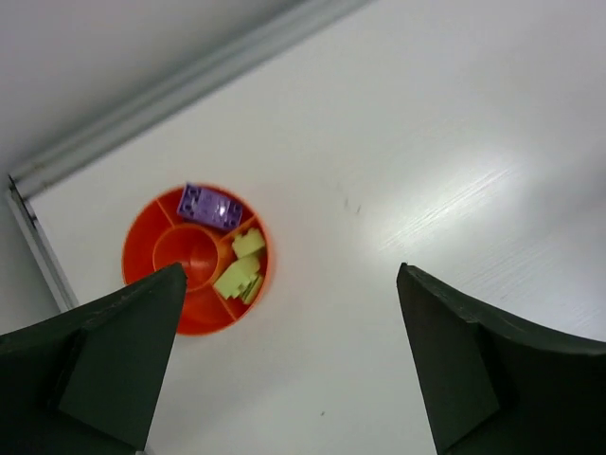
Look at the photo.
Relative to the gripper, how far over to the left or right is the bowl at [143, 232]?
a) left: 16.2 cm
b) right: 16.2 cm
a
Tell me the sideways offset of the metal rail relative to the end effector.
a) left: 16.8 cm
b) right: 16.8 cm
a
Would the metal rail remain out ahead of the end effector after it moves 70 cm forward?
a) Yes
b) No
b
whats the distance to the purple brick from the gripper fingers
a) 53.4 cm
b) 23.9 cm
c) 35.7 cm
b
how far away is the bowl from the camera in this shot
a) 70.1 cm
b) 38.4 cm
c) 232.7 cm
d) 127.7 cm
b
